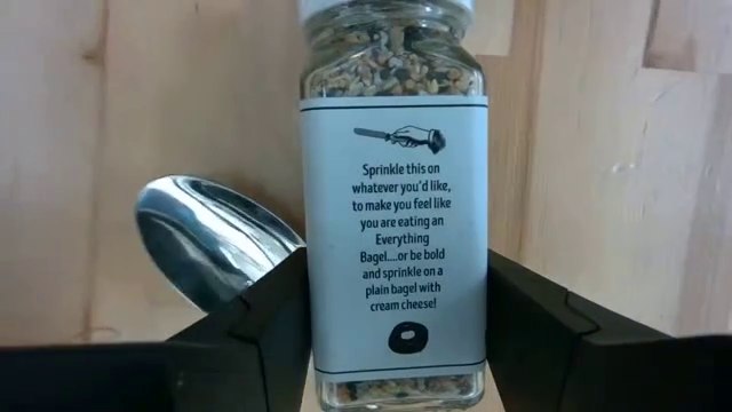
Q1. Would moving the gripper leftward in the image take it from the spoon at (217, 240) toward the printed white label at (395, 149)?
A1. no

Q2. If only the right half of the picture were kept, would the spoon at (217, 240) be cropped out?
A2. yes

